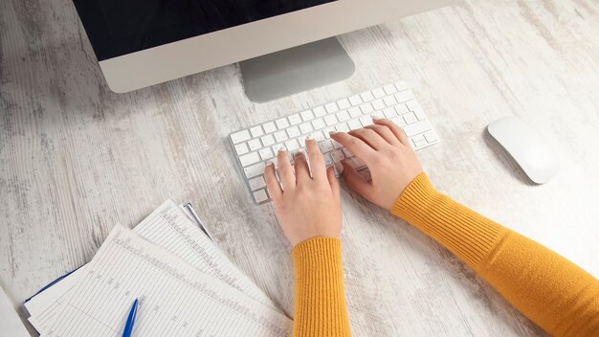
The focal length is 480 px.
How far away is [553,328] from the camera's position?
60cm

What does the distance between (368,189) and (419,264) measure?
121mm

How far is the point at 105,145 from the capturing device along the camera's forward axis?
0.69 meters

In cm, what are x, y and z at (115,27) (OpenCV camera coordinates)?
(-21, -16, 56)

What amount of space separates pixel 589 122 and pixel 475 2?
0.30 metres

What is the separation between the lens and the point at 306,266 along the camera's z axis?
1.96ft

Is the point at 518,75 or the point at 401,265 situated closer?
the point at 401,265

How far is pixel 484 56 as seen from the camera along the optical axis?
0.83m

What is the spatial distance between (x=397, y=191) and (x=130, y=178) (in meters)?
0.37

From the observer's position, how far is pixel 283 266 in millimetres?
627

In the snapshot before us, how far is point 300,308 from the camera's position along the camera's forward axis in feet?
1.87

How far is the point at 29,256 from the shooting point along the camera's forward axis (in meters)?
0.60

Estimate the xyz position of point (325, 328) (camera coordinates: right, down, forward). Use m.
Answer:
(0.03, 0.19, 0.56)

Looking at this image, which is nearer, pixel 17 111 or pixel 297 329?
pixel 297 329

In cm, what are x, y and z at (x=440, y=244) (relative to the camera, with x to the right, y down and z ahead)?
(19, 10, 66)

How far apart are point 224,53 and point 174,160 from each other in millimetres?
166

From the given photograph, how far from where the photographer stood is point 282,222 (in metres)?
0.63

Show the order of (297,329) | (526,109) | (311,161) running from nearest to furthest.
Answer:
1. (297,329)
2. (311,161)
3. (526,109)

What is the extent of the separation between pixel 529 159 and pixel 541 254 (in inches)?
6.1

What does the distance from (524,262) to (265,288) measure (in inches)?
13.0

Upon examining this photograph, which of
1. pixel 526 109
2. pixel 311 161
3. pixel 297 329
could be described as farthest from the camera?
pixel 526 109

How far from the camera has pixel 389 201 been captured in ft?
2.17

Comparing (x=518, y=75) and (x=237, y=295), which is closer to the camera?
(x=237, y=295)
